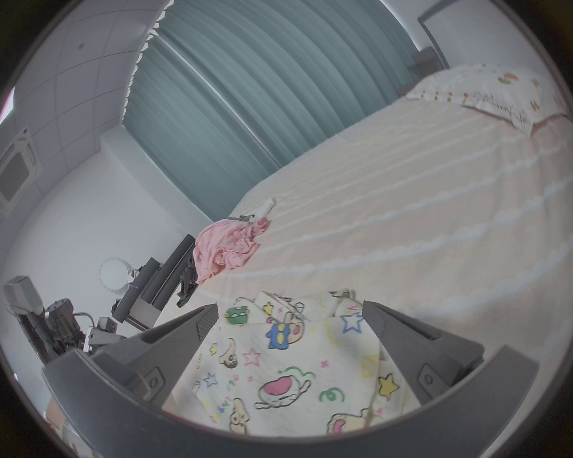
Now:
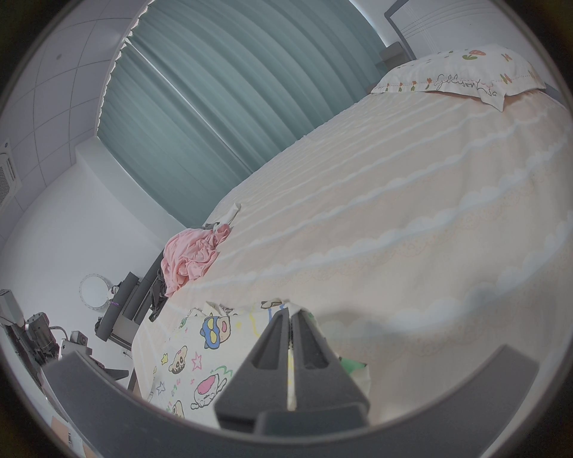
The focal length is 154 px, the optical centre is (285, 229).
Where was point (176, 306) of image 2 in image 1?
[211, 294]
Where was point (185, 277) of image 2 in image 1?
[221, 266]
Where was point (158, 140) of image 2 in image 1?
[186, 130]
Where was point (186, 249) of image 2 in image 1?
[224, 239]
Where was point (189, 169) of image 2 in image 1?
[216, 160]
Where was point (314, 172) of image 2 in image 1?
[359, 174]
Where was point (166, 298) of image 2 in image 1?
[196, 285]
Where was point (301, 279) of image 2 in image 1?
[365, 273]
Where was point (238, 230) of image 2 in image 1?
[279, 224]
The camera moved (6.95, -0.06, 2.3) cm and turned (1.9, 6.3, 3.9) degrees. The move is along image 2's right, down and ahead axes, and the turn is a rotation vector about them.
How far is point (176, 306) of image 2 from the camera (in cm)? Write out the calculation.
Match in image 1: (211, 294)
Lens distortion: too large to triangulate
Estimated depth: about 38.4 cm
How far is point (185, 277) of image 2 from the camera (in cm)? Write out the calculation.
Match in image 1: (221, 266)
Lens distortion: too large to triangulate
Estimated depth: about 47.5 cm
